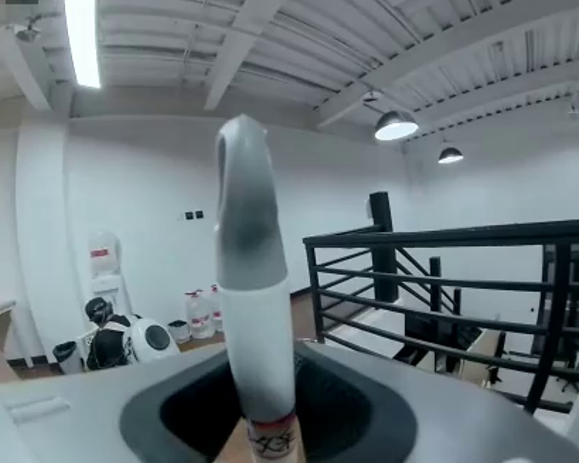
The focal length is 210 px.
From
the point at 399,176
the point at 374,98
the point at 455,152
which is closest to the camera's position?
the point at 374,98

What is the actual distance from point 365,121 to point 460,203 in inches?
125.45

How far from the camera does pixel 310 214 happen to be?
3419mm

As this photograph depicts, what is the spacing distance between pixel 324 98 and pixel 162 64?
2415 millimetres

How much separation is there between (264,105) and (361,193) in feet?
8.23

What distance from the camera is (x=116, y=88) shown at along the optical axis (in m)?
1.78

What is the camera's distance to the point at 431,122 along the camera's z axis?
3.62m

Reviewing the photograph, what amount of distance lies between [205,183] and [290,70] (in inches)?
71.68

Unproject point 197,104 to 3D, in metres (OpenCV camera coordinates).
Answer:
(-1.151, -1.644, 2.369)

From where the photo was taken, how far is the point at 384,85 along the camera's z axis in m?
2.39

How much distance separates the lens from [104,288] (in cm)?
155.7

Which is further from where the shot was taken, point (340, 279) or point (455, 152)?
point (455, 152)

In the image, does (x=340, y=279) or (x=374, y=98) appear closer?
(x=340, y=279)

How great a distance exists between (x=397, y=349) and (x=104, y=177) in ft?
12.48

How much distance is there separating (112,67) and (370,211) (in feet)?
10.63

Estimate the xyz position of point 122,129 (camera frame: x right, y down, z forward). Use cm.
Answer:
(-186.6, -117.7, 189.0)

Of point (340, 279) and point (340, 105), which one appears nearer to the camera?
point (340, 279)

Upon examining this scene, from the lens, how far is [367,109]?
3649mm

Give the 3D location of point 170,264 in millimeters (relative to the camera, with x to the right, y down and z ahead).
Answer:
(-1356, 371, 2217)

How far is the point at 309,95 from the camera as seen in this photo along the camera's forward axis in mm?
3026

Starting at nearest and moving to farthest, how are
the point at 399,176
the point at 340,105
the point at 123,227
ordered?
the point at 123,227
the point at 340,105
the point at 399,176

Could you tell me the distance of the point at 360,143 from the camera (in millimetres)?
4294

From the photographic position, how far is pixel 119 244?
189.2 centimetres
